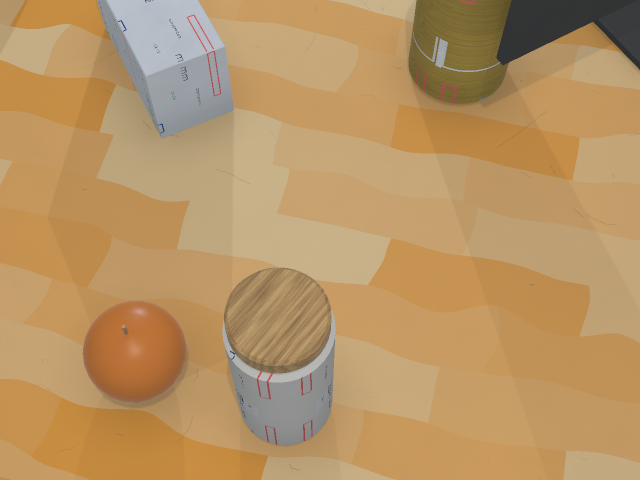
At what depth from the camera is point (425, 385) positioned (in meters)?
0.602

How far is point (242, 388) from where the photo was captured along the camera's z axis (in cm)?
50.6

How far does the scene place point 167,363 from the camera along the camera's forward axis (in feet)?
1.835

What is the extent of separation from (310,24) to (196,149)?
0.157 metres

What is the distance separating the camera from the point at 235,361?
1.561 ft

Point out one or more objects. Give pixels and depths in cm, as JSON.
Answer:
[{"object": "jar", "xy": [281, 354], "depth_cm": 45.8}]

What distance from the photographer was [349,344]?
0.616 m

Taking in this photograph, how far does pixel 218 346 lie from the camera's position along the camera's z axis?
2.018 feet

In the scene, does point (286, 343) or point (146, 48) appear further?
point (146, 48)

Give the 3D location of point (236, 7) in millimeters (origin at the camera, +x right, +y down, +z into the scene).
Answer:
(-72, -201, 767)

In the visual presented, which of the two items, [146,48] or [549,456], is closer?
[549,456]

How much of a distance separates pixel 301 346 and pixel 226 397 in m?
0.156

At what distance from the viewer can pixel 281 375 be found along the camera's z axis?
47.0 centimetres

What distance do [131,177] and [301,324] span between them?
272mm

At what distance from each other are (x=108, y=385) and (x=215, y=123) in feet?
0.800

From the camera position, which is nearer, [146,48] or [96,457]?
[96,457]

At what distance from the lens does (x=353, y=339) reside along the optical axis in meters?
0.618

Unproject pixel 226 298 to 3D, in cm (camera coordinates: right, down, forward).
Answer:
(-6.7, 4.2, 63.3)
